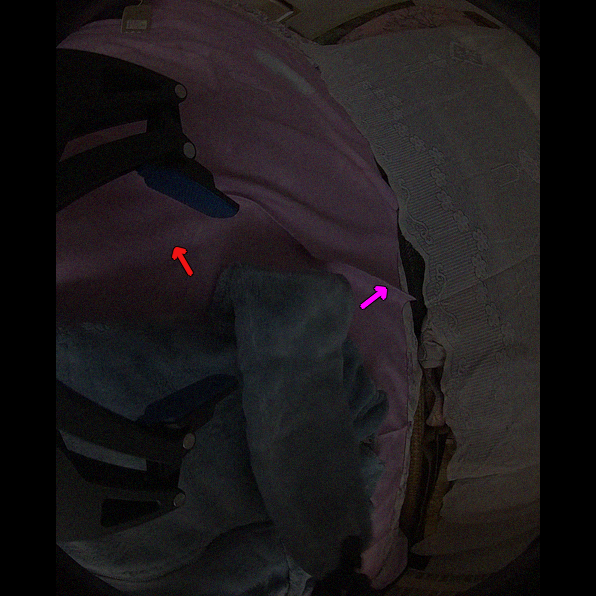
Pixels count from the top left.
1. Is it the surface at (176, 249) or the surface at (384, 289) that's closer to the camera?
The surface at (176, 249)
